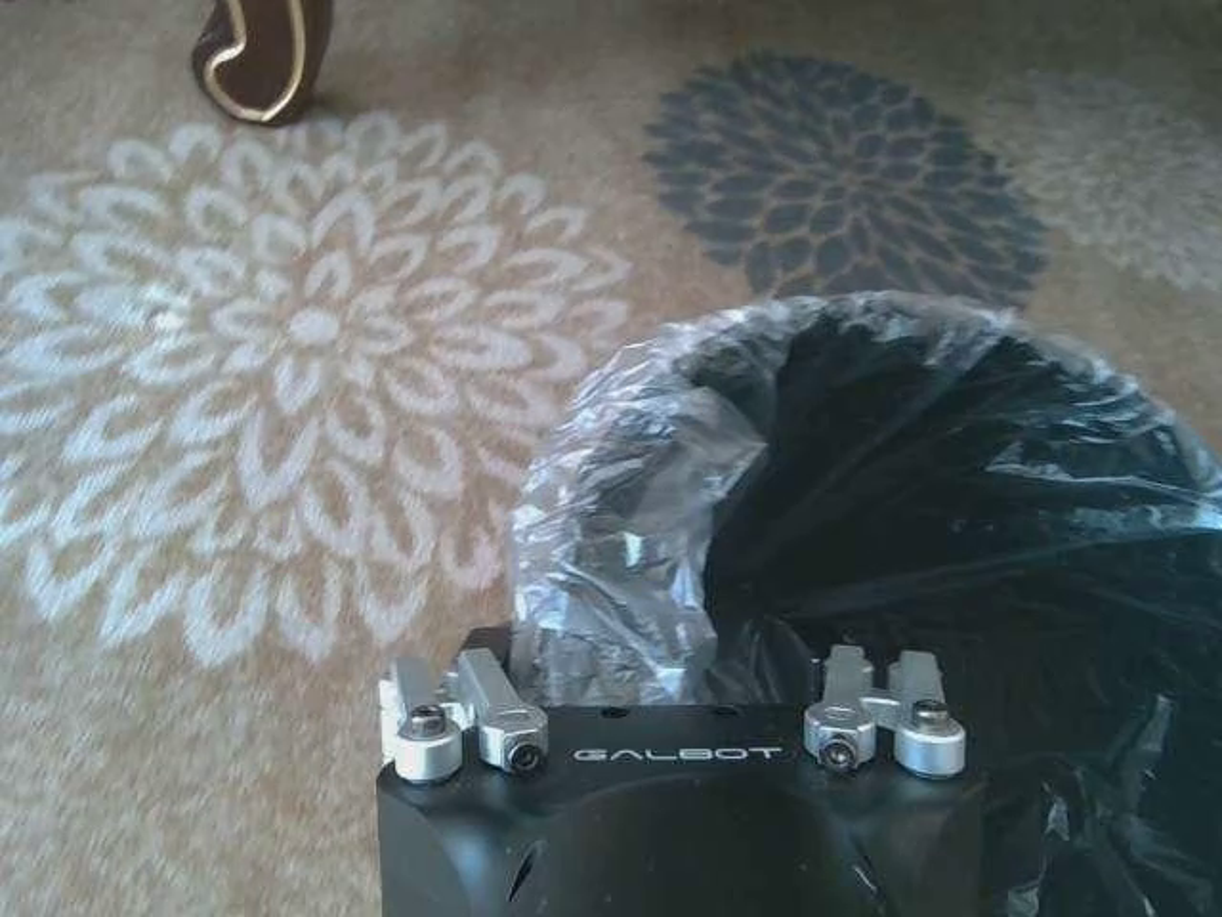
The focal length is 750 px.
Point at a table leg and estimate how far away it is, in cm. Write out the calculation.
Location: (256, 56)
Edges: (191, 63), (321, 63)
Span in pixels = 321 − 191 = 130 px
Actual span ≈ 9.2 cm
Depth = focal length × actual span / span in pixels = 750 × 9.2 / 130 = 53.1 cm
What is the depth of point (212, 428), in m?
0.44
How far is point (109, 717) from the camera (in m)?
0.36
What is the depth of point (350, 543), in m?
0.43
